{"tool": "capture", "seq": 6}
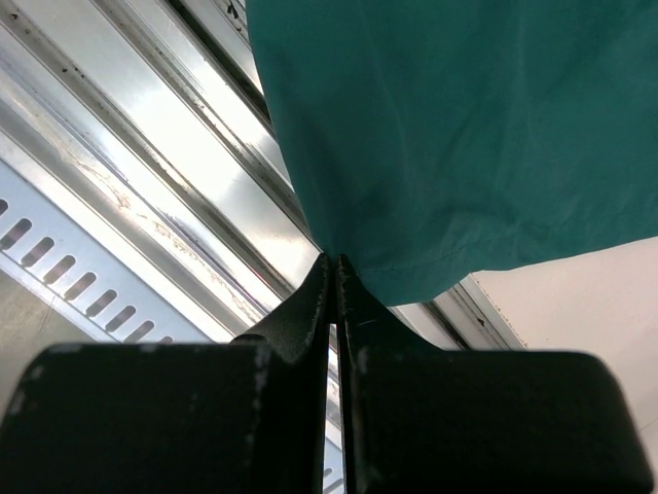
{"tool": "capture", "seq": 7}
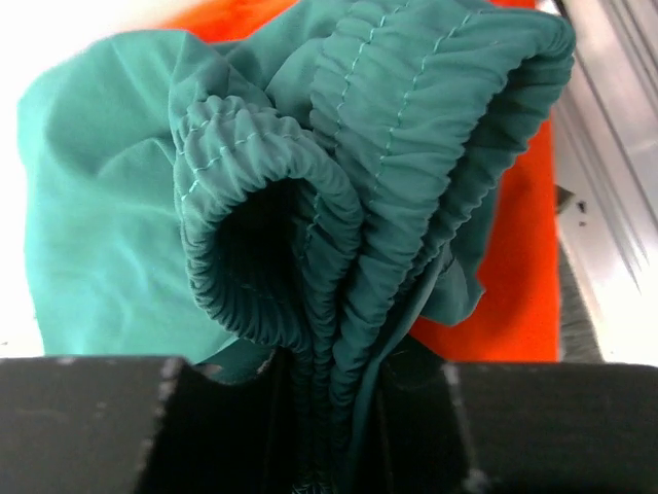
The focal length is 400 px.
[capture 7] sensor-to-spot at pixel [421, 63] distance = 8.9cm
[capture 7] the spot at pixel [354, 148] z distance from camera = 9.5cm
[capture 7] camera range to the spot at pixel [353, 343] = 9.4cm
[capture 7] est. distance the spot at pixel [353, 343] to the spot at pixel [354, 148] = 4.5cm
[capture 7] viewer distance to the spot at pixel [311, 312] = 9.8cm
